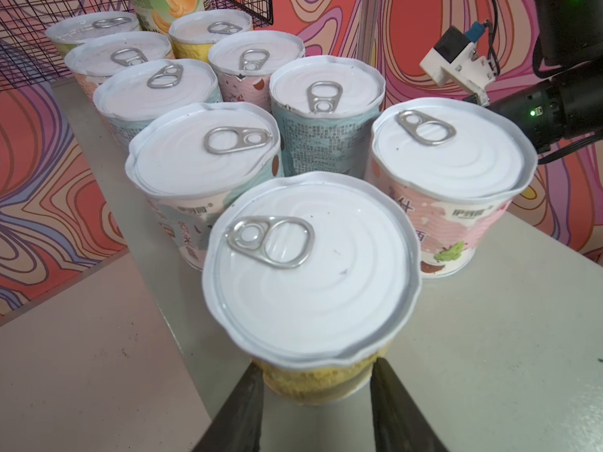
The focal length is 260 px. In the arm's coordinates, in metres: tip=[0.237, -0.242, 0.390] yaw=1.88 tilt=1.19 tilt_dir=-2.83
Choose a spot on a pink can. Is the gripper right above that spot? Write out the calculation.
Pink can: pixel (447, 181)
Going straight down, the gripper lands at: (313, 378)
Error right in the picture ≈ 0.060 m
Error up in the picture ≈ 0.065 m
Picture right, in the arm's axes = (cos(yaw), sin(yaw)) = (cos(1.88), sin(1.88)) = (-0.304, 0.953)
Picture up, in the arm's axes = (-sin(yaw), cos(yaw)) = (-0.953, -0.304)
Move = error right · picture right + error up · picture up = 0.060 · (-0.304, 0.953) + 0.065 · (-0.953, -0.304) = (-0.080, 0.037) m
New position = tip + move = (0.237, -0.242) + (-0.080, 0.037) = (0.157, -0.205) m
Length of the move = √((-0.080)² + 0.037²) = 0.088 m
Lined up (within 0.02 m)? 0.088 ≥ 0.02, so no
